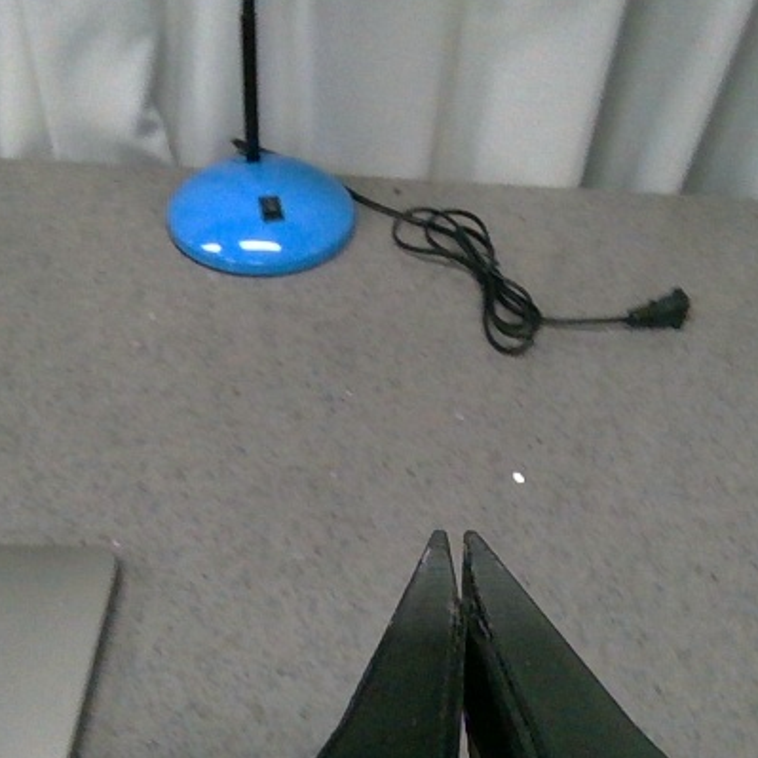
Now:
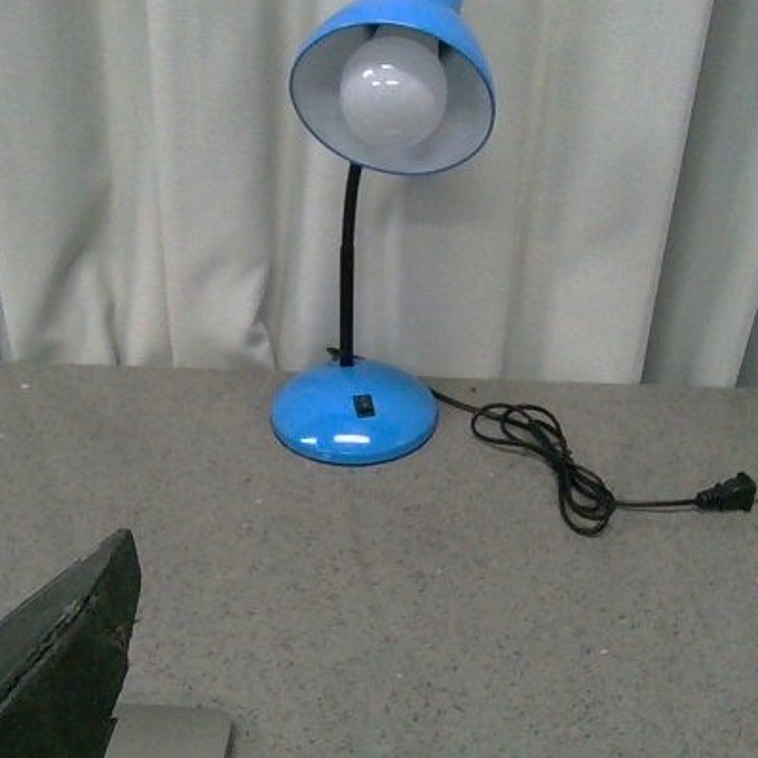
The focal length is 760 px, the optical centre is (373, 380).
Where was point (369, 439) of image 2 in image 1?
[279, 247]
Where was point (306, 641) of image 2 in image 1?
[202, 471]
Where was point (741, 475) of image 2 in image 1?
[676, 291]
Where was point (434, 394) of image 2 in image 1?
[352, 195]
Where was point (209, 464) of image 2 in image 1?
[96, 274]
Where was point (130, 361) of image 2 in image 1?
[3, 153]
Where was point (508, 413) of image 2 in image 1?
[433, 218]
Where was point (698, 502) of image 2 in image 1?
[628, 319]
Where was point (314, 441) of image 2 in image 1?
[217, 249]
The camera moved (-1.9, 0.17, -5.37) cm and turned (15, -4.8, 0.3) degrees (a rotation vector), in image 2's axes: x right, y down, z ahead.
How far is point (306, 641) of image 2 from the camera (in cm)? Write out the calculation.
Same point in image 1: (202, 471)
Lens distortion: small
With the camera's turn undone = (202, 471) rotated by (-15, 4.8, -0.3) degrees = (260, 682)
Disparity in x = 260 − 306 = -46 px
Pixels from centre = 260 − 373 = -113 px
Depth = (focal length × move right − pixels from centre × move ahead) ÷ disparity = (760 × (-1.9) − (-113) × (-5.37)) ÷ (-46) = (-1444 − 606.81) ÷ (-46) = -2050.81 ÷ (-46) = 44.6 cm
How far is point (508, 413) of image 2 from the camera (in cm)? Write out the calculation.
Same point in image 1: (433, 218)
Lens distortion: small
With the camera's turn undone = (433, 218) rotated by (-15, 4.8, -0.3) degrees = (496, 418)
Disparity in x = 496 − 508 = -12 px
Pixels from centre = 496 − 373 = 123 px
Depth = (focal length × move right − pixels from centre × move ahead) ÷ disparity = (760 × (-1.9) − 123 × (-5.37)) ÷ (-12) = (-1444 − (-660.51)) ÷ (-12) = -783.49 ÷ (-12) = 65.3 cm
